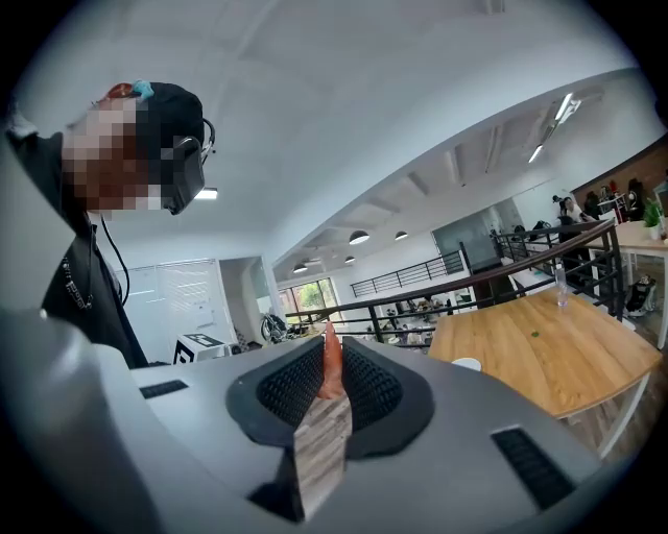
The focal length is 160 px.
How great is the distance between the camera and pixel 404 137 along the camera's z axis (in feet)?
3.436

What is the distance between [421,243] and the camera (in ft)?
18.169

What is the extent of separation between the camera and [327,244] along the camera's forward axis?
649.3 centimetres

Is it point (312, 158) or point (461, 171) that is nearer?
point (312, 158)

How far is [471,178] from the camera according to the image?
12.877 ft

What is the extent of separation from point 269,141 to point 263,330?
2.525m

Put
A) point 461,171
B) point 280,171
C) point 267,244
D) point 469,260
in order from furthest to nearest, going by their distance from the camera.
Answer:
1. point 469,260
2. point 461,171
3. point 267,244
4. point 280,171

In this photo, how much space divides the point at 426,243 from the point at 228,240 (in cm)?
610.7

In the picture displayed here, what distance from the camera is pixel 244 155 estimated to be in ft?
6.048

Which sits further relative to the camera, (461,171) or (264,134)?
(461,171)

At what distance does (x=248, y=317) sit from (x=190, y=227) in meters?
3.262

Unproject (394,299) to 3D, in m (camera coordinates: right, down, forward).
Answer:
(0.580, 0.324, 1.436)

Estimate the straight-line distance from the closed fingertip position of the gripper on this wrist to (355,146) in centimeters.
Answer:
184.7

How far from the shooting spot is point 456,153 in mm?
2808

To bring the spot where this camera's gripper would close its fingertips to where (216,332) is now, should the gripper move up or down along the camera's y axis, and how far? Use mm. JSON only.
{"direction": "down", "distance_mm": 938}

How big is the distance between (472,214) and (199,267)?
7.351 metres

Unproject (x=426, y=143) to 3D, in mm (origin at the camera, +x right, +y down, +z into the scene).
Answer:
(718, -948, 934)

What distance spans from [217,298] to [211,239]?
3.369 ft

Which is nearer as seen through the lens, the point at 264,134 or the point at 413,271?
the point at 264,134

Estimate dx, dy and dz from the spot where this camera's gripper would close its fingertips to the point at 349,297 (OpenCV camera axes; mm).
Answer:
(806, 1546, 7711)

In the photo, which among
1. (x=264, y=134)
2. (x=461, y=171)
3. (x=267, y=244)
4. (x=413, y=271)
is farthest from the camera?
(x=413, y=271)

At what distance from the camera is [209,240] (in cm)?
226.8

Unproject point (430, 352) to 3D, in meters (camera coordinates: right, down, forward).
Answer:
(0.537, 0.476, 0.730)

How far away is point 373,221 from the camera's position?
225.92 inches

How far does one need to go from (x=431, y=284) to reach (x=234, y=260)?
20.417 ft

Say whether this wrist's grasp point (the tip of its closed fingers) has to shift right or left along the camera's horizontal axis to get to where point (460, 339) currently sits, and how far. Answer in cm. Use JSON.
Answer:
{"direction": "right", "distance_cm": 71.4}

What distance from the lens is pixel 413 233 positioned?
18.433 feet
